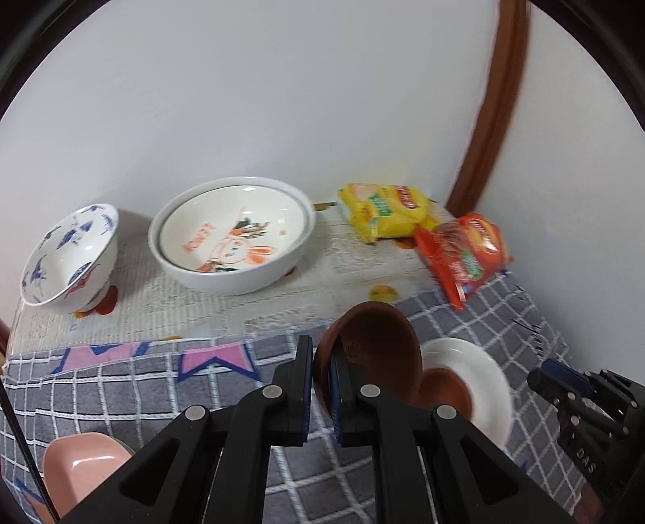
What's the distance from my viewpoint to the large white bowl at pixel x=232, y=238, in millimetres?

Approx. 320 mm.

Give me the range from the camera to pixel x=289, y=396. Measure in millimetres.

Approx. 78 mm.

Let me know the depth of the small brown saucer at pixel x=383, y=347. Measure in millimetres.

Approx. 141 mm.

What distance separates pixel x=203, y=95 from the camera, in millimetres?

Approx. 230 mm.

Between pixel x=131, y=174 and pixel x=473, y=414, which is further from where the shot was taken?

Pixel x=131, y=174.

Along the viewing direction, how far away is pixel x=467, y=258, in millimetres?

Approx. 291 mm.

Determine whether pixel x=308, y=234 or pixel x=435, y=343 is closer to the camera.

Pixel x=435, y=343.

